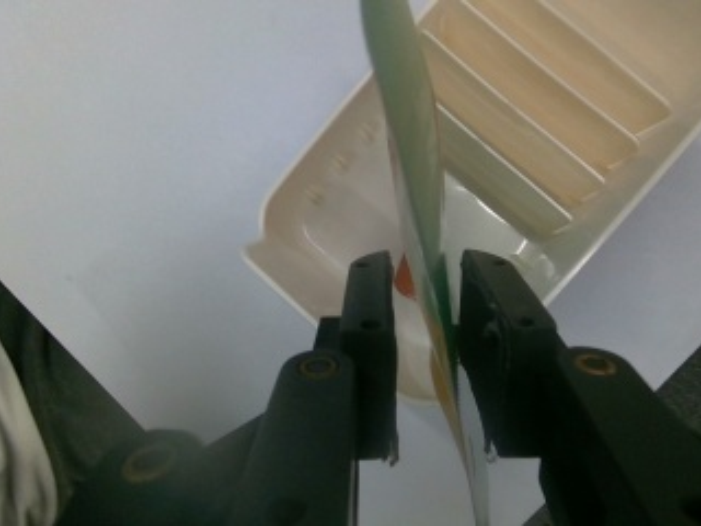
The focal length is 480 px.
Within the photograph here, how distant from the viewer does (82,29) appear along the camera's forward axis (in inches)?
13.35

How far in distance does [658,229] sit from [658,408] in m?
0.283

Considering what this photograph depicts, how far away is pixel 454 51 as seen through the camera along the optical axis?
27.7 centimetres

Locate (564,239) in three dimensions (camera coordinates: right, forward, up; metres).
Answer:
(0.116, 0.251, 0.013)

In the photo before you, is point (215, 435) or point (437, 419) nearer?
point (437, 419)

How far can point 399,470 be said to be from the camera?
310 millimetres

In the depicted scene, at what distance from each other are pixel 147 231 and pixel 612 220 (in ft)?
0.937

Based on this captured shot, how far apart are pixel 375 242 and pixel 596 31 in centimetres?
18.1

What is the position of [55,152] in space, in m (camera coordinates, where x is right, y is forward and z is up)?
(-0.203, 0.343, 0.077)

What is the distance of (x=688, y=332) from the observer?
11.31 inches

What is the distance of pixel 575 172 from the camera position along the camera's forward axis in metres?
0.253

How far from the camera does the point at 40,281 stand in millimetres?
347

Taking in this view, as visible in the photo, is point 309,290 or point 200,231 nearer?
point 309,290

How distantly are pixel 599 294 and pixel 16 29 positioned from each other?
1.427ft

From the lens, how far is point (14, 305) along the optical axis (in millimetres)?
481

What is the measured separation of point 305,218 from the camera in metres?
0.314

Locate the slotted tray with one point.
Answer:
[623, 66]

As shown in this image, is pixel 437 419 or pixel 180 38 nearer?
pixel 437 419
